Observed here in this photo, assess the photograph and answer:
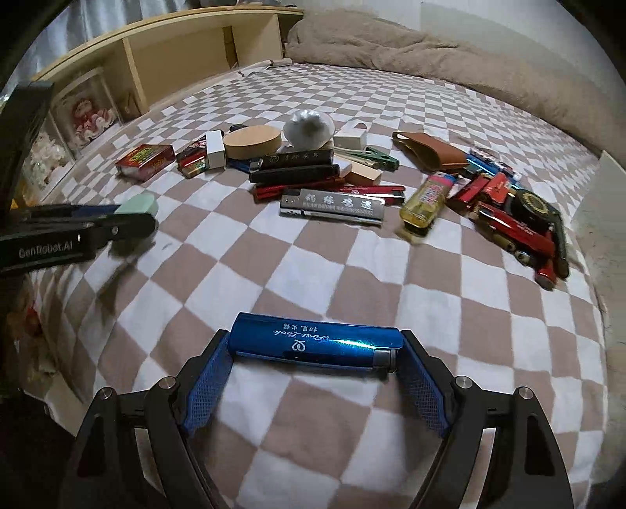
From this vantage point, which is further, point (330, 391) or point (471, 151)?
point (471, 151)

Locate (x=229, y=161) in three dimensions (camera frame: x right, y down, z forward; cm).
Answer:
(-9.3, -11.8, 23.3)

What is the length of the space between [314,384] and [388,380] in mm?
35

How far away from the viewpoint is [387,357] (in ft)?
0.325

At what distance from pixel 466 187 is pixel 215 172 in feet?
0.838

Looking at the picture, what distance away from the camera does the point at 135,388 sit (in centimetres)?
9.4

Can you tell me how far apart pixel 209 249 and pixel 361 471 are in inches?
6.26

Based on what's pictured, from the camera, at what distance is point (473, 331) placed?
0.370 feet

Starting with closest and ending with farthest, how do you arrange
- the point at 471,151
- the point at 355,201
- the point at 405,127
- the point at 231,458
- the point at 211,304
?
the point at 231,458 → the point at 211,304 → the point at 355,201 → the point at 471,151 → the point at 405,127

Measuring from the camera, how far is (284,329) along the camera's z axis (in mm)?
106

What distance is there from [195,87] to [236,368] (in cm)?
77.3

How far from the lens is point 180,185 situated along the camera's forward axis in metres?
0.213

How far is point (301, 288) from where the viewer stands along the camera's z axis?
0.451ft

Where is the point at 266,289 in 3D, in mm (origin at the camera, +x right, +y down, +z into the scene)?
(-28, 12, 137)

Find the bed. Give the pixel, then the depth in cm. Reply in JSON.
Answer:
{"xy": [274, 255], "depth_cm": 15.5}

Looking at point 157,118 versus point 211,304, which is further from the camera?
point 157,118

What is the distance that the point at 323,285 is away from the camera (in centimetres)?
13.9

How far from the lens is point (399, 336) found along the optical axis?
10.4 centimetres
